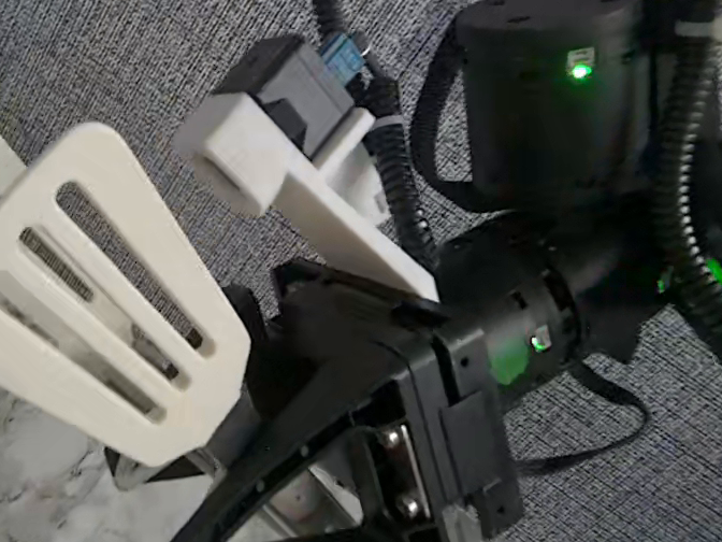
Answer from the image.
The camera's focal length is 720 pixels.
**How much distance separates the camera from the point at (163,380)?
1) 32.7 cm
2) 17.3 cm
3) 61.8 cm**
2)

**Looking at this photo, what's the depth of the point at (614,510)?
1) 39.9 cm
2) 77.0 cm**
2)

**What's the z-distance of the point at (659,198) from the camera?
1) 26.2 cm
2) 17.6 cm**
1)

